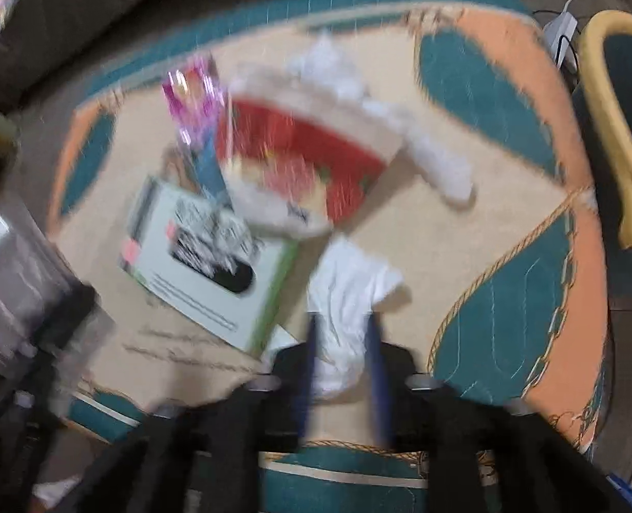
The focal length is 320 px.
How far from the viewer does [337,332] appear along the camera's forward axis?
0.162m

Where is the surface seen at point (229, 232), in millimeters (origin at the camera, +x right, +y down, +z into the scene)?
(-49, -14, 176)

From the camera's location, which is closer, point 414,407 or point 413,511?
point 414,407

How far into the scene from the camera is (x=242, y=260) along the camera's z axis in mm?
173

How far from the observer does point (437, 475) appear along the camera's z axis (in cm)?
4.8

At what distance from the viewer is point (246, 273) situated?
17.2cm

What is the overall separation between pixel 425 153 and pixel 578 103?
125 mm

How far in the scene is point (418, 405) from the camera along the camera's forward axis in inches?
2.92

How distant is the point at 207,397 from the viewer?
0.192m

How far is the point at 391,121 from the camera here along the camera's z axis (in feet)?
0.532

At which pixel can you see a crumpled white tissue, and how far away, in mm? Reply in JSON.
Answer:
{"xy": [347, 302], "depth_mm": 165}

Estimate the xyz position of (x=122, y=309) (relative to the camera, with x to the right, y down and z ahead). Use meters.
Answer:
(-0.163, 0.044, 0.226)

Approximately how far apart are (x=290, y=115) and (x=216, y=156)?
0.044 m

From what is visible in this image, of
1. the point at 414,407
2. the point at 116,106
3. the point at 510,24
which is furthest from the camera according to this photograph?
the point at 116,106

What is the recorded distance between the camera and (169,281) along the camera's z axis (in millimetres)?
189

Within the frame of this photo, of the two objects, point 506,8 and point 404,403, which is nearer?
point 404,403

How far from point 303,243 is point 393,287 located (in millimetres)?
60

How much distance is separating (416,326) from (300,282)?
0.071 m
